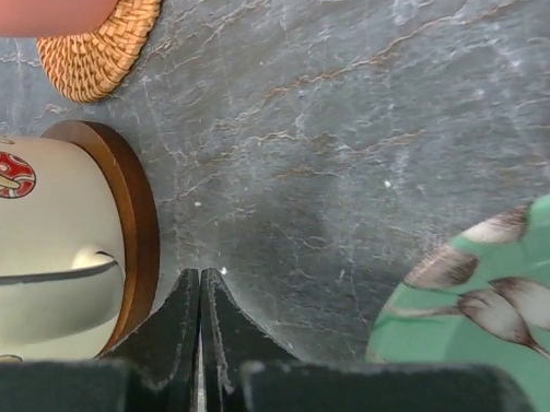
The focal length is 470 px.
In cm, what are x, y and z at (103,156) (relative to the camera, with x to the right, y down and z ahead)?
(-6.9, -2.0, 18.4)

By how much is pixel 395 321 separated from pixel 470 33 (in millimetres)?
66

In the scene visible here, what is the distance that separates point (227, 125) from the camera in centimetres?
15.7

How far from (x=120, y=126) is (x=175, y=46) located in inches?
1.73

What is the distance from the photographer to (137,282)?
17.6cm

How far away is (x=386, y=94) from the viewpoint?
0.408 ft

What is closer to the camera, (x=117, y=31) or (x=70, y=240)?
(x=70, y=240)

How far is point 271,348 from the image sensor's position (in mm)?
85

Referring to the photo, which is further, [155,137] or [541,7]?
[155,137]

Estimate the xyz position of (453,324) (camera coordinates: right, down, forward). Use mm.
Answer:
(39, 26, 110)

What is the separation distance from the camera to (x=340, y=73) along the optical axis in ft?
0.434

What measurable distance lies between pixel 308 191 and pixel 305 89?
0.096ft

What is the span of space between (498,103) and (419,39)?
24 millimetres

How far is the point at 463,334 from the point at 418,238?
0.024m

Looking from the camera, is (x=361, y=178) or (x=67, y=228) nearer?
(x=361, y=178)

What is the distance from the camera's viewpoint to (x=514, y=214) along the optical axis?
0.293 ft

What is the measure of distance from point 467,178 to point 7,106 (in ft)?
0.849

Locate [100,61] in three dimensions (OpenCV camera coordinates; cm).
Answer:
(-7.4, -6.1, 19.3)

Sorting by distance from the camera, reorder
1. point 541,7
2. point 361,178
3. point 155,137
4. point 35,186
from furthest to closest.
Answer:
point 155,137, point 35,186, point 361,178, point 541,7

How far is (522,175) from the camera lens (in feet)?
0.352

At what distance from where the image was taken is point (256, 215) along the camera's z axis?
151 millimetres

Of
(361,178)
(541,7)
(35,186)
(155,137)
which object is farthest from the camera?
(155,137)

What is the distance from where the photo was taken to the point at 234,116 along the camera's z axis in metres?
0.155
